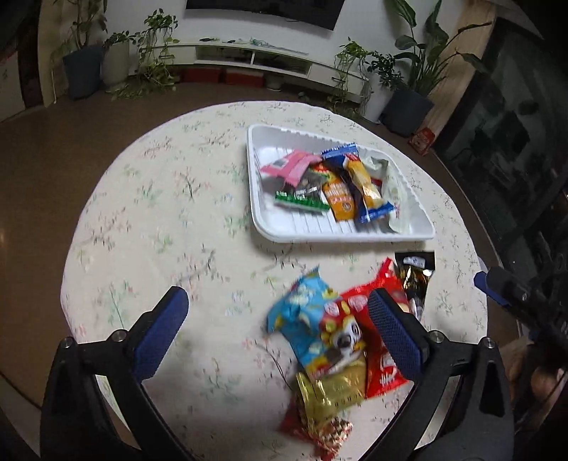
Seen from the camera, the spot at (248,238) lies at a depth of 23 centimeters.
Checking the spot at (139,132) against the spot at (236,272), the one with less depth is the spot at (236,272).
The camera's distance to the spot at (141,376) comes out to 5 centimeters.
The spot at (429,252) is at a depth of 21 centimeters.
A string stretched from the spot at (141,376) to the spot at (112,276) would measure 16 centimeters.
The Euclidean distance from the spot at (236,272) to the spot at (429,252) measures 22 centimeters.
